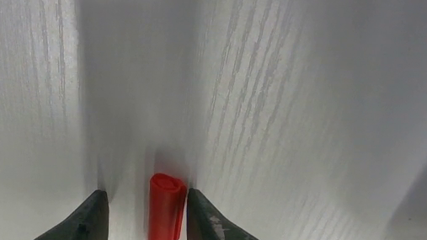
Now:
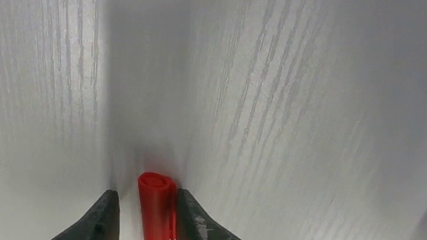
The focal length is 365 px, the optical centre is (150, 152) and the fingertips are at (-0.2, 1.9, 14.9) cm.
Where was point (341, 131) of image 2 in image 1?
[310, 138]
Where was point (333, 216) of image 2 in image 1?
[306, 218]
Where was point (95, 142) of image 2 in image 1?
[80, 141]
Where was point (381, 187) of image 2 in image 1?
[351, 189]
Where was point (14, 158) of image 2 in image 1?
out of view
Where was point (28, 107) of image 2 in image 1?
[4, 107]
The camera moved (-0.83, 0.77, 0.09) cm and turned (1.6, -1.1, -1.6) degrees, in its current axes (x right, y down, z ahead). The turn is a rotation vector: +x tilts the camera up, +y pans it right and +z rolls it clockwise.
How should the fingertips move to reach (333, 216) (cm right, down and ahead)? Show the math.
Same point in image 1: (306, 218)
Lens distortion: small
Corrected for the turn = (306, 218) rotated by (-1.6, 1.1, 1.6) degrees = (313, 234)
Disparity in x = 313 - 333 = -20 px
Pixels from centre = 313 - 150 = 163 px
Depth = (focal length * move right - pixels from centre * move ahead) / disparity = (365 * (-0.83) - 163 * 0.09) / (-20) = (-302.95 - 14.67) / (-20) = -317.62 / (-20) = 15.9 cm
Right of the camera = (x - centre x) * depth / focal length = (333 - 150) * 15.9 / 365 = 8.0 cm
Down from the camera = (y - centre y) * depth / focal length = (216 - 152) * 15.9 / 365 = 2.8 cm
From the fingertips = (right, down, depth) - fingertips = (8.0, 2.8, 15.9) - (-0.2, 1.9, 14.9) = (8.2, 0.9, 1.0) cm
Would closing now pinch that exact spot? no
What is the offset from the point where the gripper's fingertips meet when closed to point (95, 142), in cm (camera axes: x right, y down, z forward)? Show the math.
Same point in image 1: (80, 141)
Lens distortion: small
Corrected for the turn = (80, 141) rotated by (-1.6, 1.1, 1.6) degrees = (87, 149)
Disparity in x = 87 - 95 = -8 px, too small to triangulate
Estimated depth ≈ 13.7 cm
Right of the camera = (x - centre x) * depth / focal length = (95 - 150) * 13.7 / 365 = -2.1 cm
Down from the camera = (y - centre y) * depth / focal length = (142 - 152) * 13.7 / 365 = -0.4 cm
From the fingertips = (right, down, depth) - fingertips = (-2.1, -0.4, 13.7) - (-0.2, 1.9, 14.9) = (-1.9, -2.3, -1.2) cm
Would closing now pinch that exact spot? no
